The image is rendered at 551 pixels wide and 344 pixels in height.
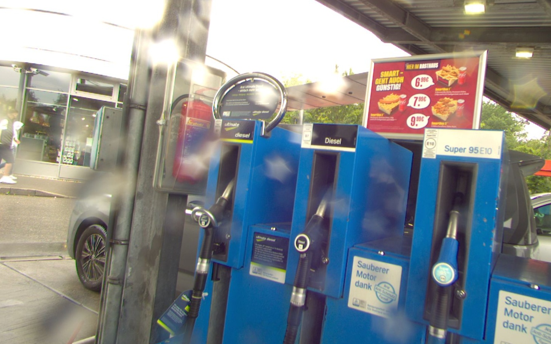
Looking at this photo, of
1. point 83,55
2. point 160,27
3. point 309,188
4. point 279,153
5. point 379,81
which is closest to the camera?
point 379,81

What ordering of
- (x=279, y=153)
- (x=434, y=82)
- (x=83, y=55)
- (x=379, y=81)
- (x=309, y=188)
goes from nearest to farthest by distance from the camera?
(x=434, y=82), (x=379, y=81), (x=279, y=153), (x=309, y=188), (x=83, y=55)

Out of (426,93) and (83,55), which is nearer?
(426,93)

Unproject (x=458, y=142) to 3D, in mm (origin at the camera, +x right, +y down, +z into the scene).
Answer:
(585, -89, 1159)

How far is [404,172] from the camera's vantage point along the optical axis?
5.11ft

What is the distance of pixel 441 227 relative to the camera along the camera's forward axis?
2191 mm

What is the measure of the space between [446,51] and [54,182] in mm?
13655

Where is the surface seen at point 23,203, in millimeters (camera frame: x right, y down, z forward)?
(-5627, 684, 8889)

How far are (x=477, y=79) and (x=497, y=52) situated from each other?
0.15 metres

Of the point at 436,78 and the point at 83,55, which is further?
the point at 83,55

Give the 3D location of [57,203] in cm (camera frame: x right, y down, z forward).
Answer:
(-526, 73, 954)

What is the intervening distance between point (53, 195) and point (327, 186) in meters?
10.4

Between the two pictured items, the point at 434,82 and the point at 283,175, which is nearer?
the point at 434,82

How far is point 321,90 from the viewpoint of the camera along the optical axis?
13.7 m

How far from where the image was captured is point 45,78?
1541 centimetres

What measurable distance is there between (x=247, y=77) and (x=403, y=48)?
2.00 ft

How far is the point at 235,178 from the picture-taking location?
2.14 metres

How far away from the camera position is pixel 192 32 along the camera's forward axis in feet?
6.82

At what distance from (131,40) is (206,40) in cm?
51

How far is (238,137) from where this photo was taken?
1410mm

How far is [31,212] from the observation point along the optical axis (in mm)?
8049

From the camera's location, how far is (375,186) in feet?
4.22

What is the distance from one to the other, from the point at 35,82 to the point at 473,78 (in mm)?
18987
